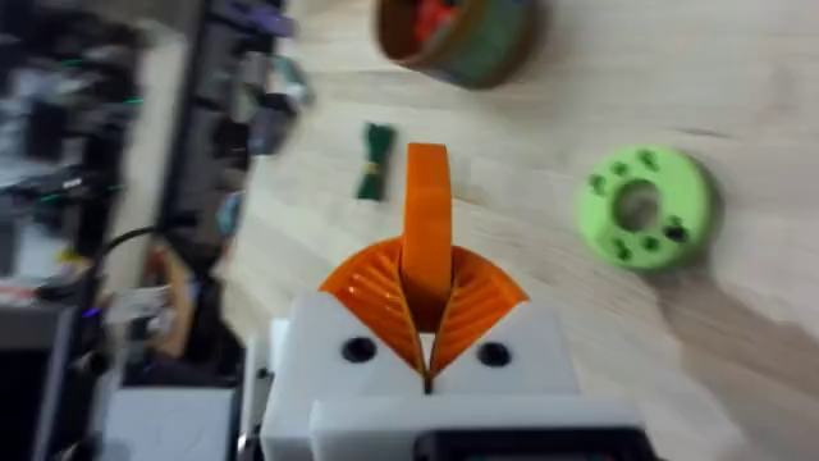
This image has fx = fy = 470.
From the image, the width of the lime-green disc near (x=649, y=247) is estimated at 0.09 m.
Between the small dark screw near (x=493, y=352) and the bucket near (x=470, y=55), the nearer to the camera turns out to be the small dark screw.
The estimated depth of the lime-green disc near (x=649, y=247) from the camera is 0.32 m.
